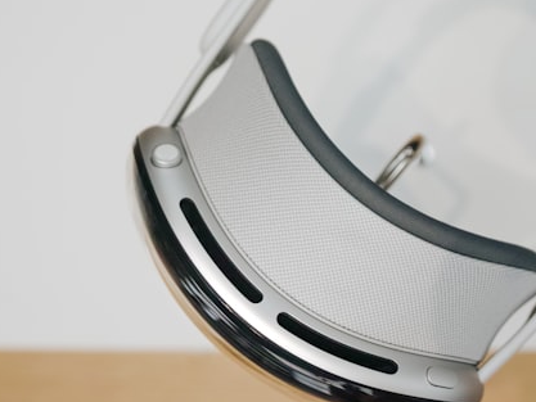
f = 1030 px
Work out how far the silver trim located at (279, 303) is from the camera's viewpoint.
41.5 cm
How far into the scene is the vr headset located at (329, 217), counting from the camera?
41.7 cm
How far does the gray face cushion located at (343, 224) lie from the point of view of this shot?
41.6 cm
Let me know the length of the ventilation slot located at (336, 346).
5.2 cm
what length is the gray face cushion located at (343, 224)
15.3 cm
